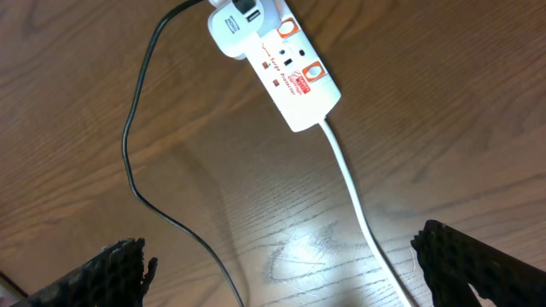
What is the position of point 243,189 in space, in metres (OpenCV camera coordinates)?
(-0.034, 0.047, 0.351)

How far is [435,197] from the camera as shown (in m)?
0.31

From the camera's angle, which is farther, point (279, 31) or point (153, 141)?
point (153, 141)

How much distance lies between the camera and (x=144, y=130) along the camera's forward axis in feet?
1.19

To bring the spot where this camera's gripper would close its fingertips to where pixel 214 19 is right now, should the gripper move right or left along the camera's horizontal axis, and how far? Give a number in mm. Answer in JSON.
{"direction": "left", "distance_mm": 53}

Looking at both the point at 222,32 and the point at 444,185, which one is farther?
the point at 444,185

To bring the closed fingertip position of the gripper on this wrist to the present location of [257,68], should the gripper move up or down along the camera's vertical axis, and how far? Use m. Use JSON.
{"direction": "up", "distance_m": 0.126}

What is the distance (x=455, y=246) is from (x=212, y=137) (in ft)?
0.99

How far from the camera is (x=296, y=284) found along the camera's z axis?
1.175 feet

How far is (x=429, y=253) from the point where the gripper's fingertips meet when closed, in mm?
51

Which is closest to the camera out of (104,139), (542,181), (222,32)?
(222,32)

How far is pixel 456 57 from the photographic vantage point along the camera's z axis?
0.28 metres

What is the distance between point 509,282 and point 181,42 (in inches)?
14.06

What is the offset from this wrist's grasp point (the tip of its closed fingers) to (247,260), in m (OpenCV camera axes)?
(-0.030, 0.108, 0.271)

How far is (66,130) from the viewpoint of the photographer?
1.271ft

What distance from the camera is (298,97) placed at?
29.5 cm

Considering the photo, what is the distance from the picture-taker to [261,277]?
0.37 meters

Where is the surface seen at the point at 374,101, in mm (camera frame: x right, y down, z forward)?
(114, -56, 305)

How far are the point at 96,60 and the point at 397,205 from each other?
16.48 inches

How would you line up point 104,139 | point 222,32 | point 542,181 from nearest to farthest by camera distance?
point 222,32
point 542,181
point 104,139

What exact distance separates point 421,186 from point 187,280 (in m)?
0.33

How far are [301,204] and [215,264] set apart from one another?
149 millimetres

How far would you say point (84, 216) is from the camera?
15.99 inches

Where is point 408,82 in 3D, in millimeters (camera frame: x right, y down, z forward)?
(148, -75, 295)

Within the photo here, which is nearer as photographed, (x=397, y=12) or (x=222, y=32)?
(x=222, y=32)

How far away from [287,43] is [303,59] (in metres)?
0.02

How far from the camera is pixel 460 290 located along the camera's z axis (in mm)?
78
